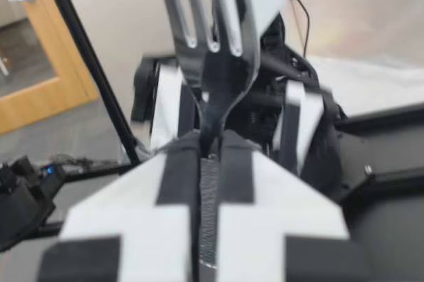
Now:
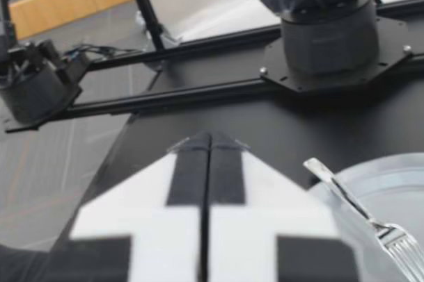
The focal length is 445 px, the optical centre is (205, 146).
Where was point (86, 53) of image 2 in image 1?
[63, 166]
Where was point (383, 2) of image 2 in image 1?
[347, 115]
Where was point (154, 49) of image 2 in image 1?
[128, 161]
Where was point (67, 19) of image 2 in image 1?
[59, 109]
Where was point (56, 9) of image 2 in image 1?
[48, 100]
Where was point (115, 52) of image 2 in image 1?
[92, 164]
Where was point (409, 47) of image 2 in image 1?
[370, 168]
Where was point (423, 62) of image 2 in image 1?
[385, 183]
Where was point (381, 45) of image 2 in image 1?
[343, 165]
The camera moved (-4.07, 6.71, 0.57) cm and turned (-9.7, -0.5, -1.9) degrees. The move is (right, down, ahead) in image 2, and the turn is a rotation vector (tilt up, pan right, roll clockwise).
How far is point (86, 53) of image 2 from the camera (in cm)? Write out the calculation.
Match in image 1: (63, 166)
Lens distortion: small
With the camera's turn undone = (63, 166) rotated by (9.7, 0.5, 1.9) degrees = (67, 86)
Disparity in y = 86 - 53 = 33 px
Pixels from centre = 86 - 146 = -60 px
Depth = (focal length · move down - pixels from centre · move ahead) / disparity = (445 · 6.71 - (-60) · 0.57) / 33 = (2985.95 - (-34.2)) / 33 = 3020.15 / 33 = 91.5 cm
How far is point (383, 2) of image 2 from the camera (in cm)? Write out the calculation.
Match in image 1: (347, 115)
Lens distortion: small
With the camera's turn undone = (347, 115) rotated by (9.7, 0.5, 1.9) degrees = (357, 42)
Disparity in y = 42 - 2 = 40 px
Pixels from centre = 42 - 146 = -104 px
Depth = (focal length · move down - pixels from centre · move ahead) / disparity = (445 · 6.71 - (-104) · 0.57) / 40 = (2985.95 - (-59.28)) / 40 = 3045.23 / 40 = 76.1 cm
